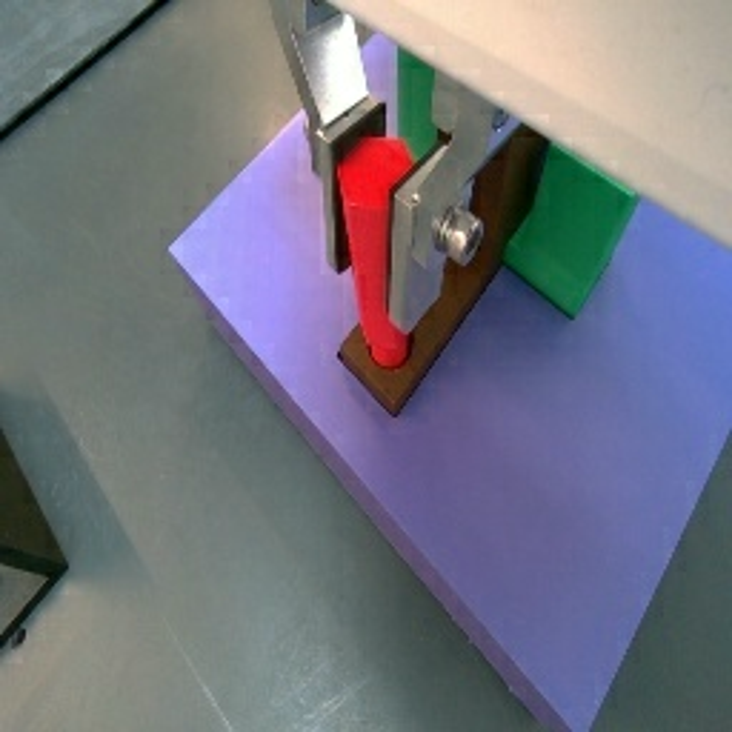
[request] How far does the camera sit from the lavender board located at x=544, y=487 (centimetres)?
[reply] It's about 16.6 cm away.
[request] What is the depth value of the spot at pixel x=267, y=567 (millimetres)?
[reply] Close to 219 mm.
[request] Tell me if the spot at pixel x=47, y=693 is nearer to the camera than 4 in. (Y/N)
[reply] N
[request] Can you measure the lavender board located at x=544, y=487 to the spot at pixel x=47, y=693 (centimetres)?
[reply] The distance is about 23.5 cm.
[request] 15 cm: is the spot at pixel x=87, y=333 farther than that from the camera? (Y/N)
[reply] Y
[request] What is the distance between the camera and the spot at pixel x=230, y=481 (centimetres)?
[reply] Roughly 23.6 cm.
